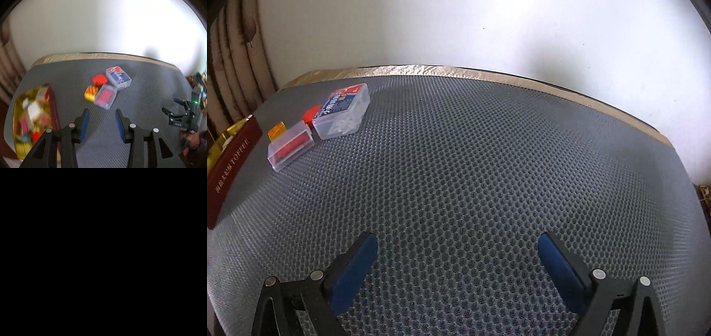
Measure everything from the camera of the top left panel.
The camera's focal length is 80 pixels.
will need to grip the card cases at pixel (105, 96), how wide is it
0.056 m
From this vantage point, how far off is the card cases at pixel (105, 96)?
0.245 m
Please estimate the real-world length of the card cases at pixel (105, 96), taking its longest visible dimension.
0.079 m
